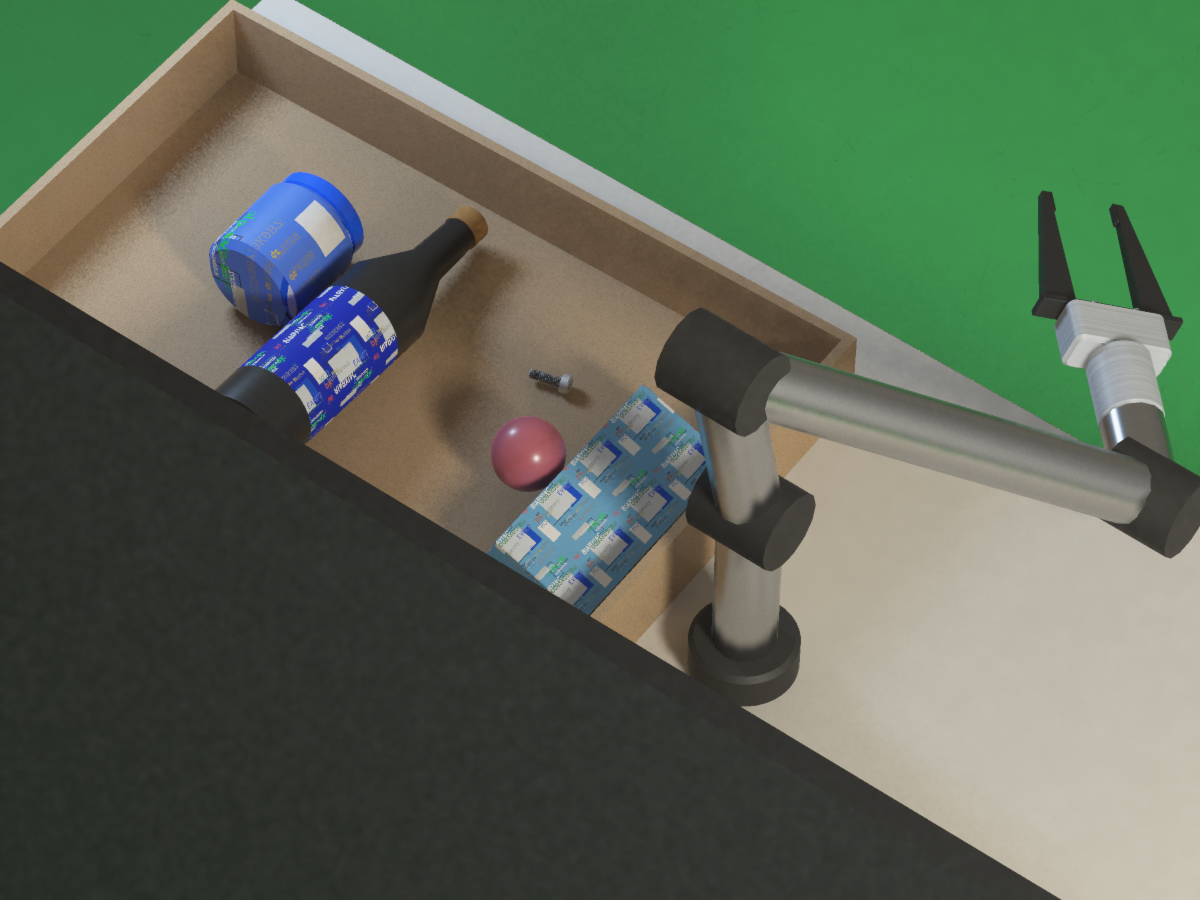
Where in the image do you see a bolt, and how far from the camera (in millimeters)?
[553, 380], 3977 millimeters

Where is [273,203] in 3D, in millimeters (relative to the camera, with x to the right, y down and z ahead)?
(-250, -189, 3992)

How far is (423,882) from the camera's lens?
3439 millimetres

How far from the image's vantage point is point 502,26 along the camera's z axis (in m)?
5.19

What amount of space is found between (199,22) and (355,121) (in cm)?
108.9

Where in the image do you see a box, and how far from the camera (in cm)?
[607,504], 385.3 cm

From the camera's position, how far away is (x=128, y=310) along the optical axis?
13.229 feet

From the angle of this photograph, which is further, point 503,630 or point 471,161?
point 471,161

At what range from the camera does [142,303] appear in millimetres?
4037

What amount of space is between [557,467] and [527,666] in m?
0.71

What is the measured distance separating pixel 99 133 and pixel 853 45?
1.30 metres

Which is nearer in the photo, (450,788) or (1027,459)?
(450,788)

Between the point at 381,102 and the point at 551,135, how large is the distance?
3.321 ft

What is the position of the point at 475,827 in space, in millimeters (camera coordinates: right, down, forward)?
(-80, 242, 3343)

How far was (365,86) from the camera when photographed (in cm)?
409.3

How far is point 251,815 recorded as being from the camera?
353.5 cm

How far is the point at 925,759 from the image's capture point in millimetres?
3771

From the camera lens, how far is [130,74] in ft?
16.88
